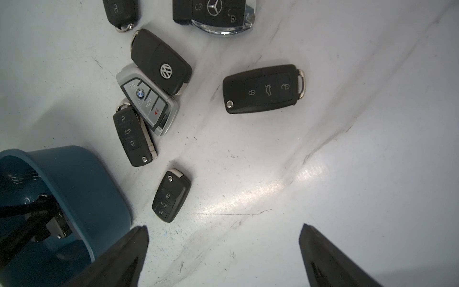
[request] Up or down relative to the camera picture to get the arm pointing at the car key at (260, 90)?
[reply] Should be up.
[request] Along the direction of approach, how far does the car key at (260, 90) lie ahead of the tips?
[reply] 0.077 metres or so.
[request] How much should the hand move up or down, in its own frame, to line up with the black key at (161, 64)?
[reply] The TCP, moving up or down in the tool frame to center on the black key at (161, 64), needs to go 0.082 metres up.
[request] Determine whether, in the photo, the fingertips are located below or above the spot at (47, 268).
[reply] The fingertips appear above the spot at (47, 268) in the photo.
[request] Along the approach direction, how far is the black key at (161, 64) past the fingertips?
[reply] 0.104 metres or so.
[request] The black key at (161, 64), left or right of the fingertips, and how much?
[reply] Roughly 0.061 metres to the left for the black key at (161, 64).
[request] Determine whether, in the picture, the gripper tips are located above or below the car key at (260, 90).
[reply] In the picture, the gripper tips are below the car key at (260, 90).
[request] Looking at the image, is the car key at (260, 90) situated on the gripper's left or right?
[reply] I'm going with right.
